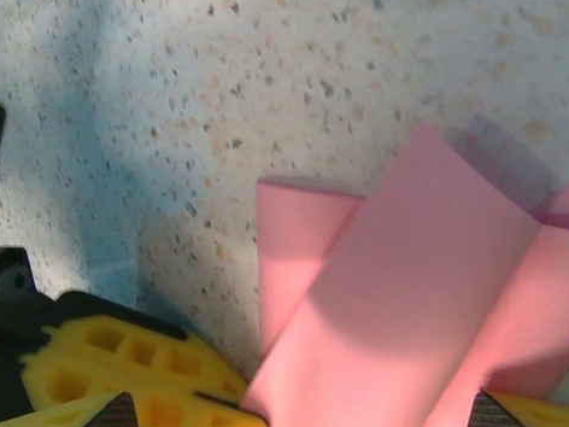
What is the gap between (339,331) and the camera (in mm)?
103

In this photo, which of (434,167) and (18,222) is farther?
(18,222)

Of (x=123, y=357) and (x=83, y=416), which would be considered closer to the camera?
(x=83, y=416)

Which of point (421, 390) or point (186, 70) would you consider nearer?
point (421, 390)

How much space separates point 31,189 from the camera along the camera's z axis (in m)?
0.211

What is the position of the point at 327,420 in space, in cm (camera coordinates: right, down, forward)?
(1.0, 5.0, 11.0)

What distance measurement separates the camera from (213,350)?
145 millimetres

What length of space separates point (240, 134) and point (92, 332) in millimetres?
69

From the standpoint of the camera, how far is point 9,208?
23.4 centimetres

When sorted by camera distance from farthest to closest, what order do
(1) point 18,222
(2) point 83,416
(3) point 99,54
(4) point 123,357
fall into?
(1) point 18,222 → (3) point 99,54 → (4) point 123,357 → (2) point 83,416

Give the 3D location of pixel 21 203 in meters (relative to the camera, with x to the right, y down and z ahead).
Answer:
(-0.123, -0.005, 0.223)

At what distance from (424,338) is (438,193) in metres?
0.028

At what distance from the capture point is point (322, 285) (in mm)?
105

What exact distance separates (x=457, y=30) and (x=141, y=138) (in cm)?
9.9

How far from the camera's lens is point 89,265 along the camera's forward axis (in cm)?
18.9

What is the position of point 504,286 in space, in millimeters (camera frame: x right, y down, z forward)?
(39, 13, 81)

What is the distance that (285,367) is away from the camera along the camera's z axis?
11.7 centimetres

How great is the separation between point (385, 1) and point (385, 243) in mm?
45

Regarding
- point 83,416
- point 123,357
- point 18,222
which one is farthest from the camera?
point 18,222

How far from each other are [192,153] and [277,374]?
0.210 feet

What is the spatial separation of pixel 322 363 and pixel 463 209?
5.0cm

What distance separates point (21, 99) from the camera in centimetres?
19.9

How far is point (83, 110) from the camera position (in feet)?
0.547
